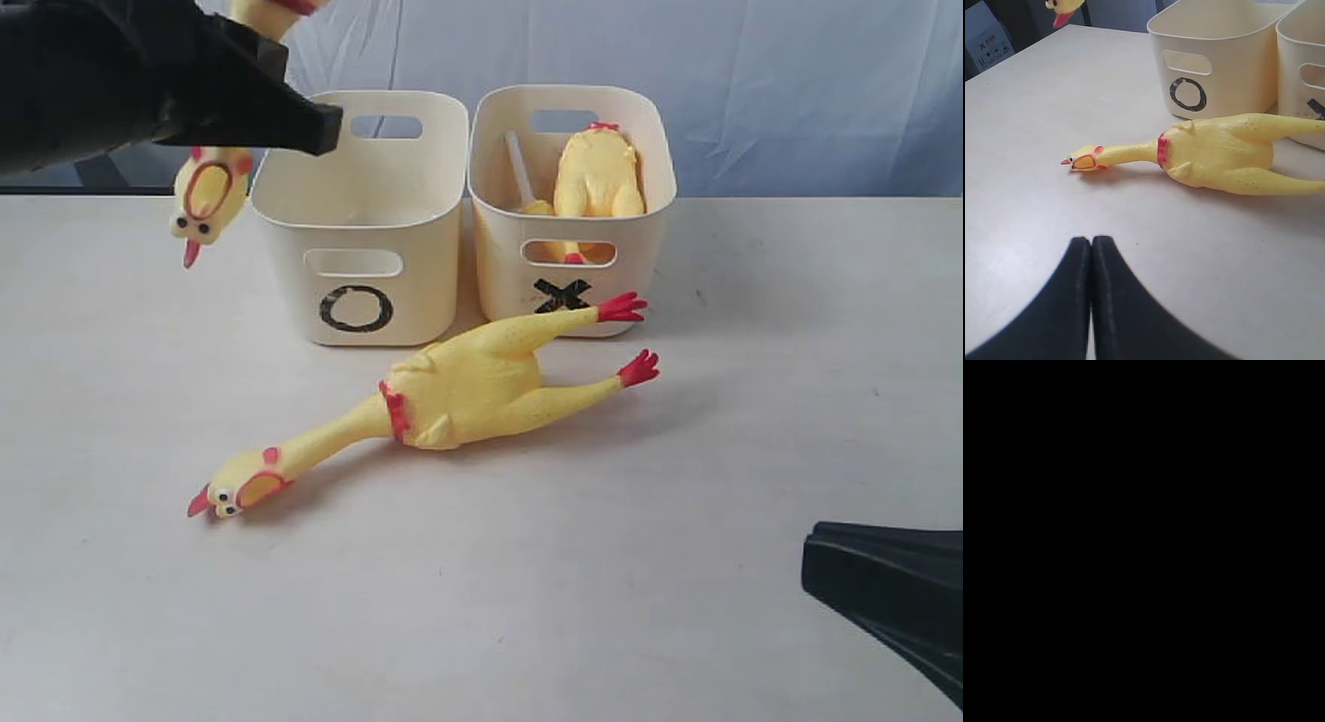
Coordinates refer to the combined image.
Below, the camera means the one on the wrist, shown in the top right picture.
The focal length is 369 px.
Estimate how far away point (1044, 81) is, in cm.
85.5
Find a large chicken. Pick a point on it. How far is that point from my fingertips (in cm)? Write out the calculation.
Where the fingertips would meet: pixel (1089, 262), depth ≈ 12.0 cm
Large chicken: pixel (1212, 150), depth ≈ 43.2 cm
Forward = object depth - fingertip depth = 43.2 - 12.0 = 31.2 cm
Right of the fingertips ≈ 14.2 cm
Down from the fingertips ≈ -4.8 cm
Distance = √(forward² + right² + down²) = √(31.2² + 14.2² + (-4.8)²) = 34.6 cm
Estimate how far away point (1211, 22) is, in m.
0.64
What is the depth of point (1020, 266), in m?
0.45
